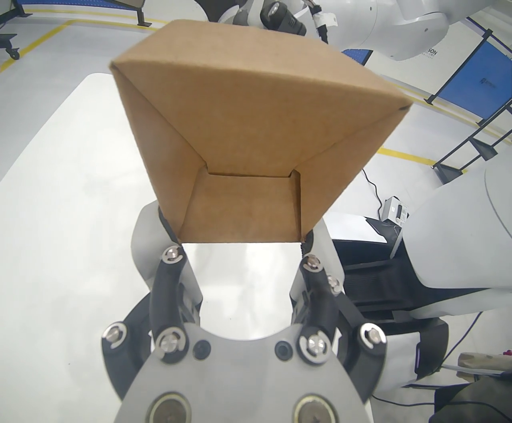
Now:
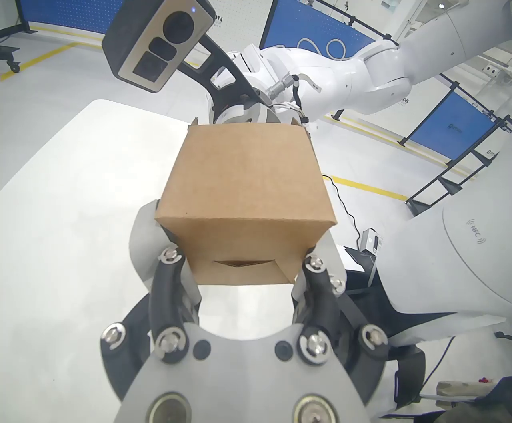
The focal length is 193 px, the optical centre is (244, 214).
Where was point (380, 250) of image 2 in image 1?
[403, 220]
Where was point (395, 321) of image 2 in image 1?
[420, 294]
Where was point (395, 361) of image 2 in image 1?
[417, 333]
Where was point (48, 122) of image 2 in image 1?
[53, 107]
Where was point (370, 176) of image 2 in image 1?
[394, 139]
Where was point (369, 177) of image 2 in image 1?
[393, 140]
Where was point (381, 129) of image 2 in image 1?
[407, 85]
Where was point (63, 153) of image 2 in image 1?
[61, 134]
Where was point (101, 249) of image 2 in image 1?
[107, 232]
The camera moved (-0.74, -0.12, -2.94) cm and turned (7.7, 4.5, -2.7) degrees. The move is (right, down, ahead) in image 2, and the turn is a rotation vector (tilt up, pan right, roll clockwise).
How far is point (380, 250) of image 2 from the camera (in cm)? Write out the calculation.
Match in image 1: (403, 220)
Lens distortion: too large to triangulate
Estimated depth: about 46.9 cm
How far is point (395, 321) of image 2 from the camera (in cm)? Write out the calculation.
Match in image 1: (420, 294)
Lens distortion: too large to triangulate
Estimated depth: about 60.1 cm
